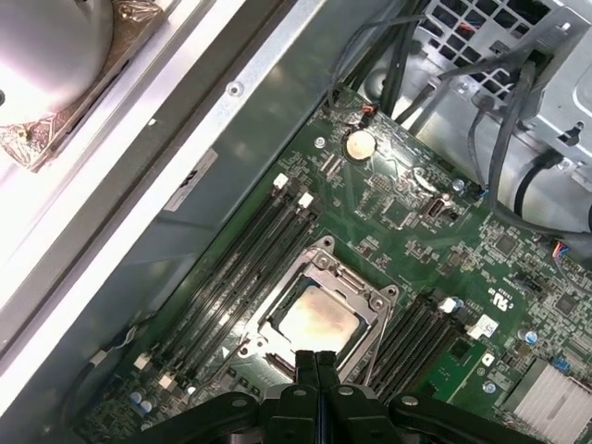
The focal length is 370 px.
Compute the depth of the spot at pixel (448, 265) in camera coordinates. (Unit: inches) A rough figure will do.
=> Estimated at 10 in.
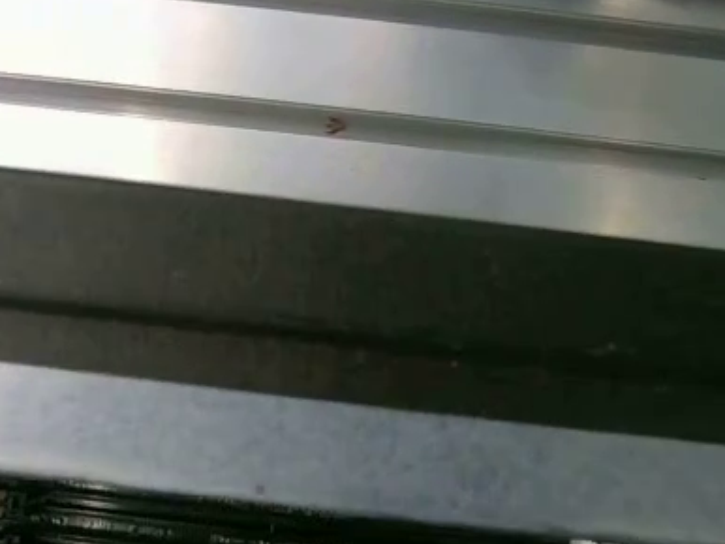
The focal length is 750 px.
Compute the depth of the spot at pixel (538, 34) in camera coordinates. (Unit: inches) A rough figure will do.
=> Estimated at 10 in.
